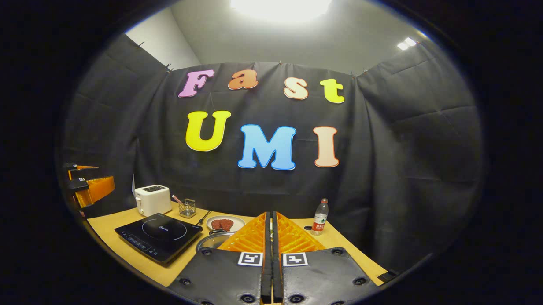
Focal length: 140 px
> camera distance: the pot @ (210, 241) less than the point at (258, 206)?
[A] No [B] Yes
B
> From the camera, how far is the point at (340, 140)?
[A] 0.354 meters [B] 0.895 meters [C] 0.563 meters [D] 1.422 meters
B
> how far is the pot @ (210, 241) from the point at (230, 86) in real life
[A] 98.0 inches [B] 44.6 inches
B
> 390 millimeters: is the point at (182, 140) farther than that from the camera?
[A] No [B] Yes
B
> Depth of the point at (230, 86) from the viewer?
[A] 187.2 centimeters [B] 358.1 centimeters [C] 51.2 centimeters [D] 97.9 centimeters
D
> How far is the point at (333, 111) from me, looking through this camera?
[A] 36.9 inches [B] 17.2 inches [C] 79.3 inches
A
